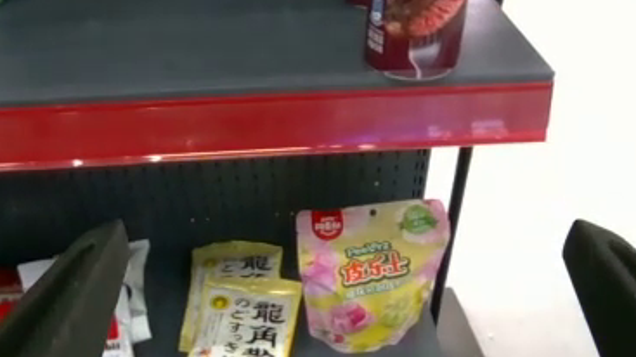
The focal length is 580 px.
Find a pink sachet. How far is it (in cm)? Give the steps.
Position in the image: (371, 278)
Opposite edges: (304, 284), (437, 270)
Apparent size = √((437 − 304)² + (284 − 270)²) = 134 px
True size ≈ 16.4 cm
Distance = focal length × true size / apparent size = 580 × 16.4 / 134 = 71.0 cm
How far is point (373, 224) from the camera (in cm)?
65.1
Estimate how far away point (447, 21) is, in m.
0.365
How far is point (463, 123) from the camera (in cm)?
39.9
